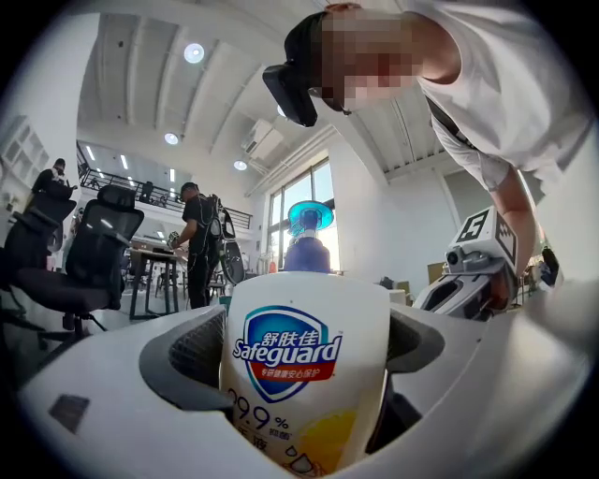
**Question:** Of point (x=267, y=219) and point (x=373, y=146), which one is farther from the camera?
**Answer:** Point (x=267, y=219), I'd say.

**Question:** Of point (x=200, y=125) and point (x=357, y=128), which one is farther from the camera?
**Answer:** Point (x=200, y=125), I'd say.

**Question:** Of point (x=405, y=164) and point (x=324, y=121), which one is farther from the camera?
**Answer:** Point (x=324, y=121), I'd say.

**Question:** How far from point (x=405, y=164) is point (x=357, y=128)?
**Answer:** approx 1.61 metres

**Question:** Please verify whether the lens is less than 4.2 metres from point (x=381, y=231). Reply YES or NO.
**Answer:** YES

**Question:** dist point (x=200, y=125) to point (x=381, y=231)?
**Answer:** It's about 7.24 metres.

